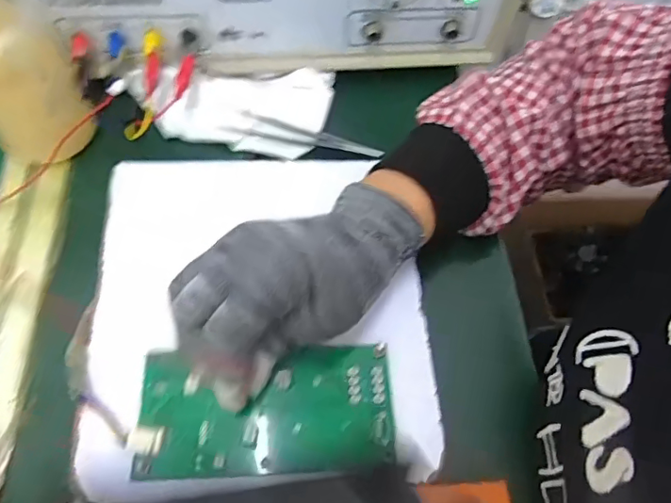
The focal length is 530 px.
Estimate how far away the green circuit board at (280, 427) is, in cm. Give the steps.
Opposite edges: (137, 419), (392, 408)
True size ≈ 13.8 cm
Apparent size = sqrt((392 - 137)^2 + (419 - 408)^2) = 255 px
Depth = focal length * true size / apparent size = 530 * 13.8 / 255 = 28.7 cm
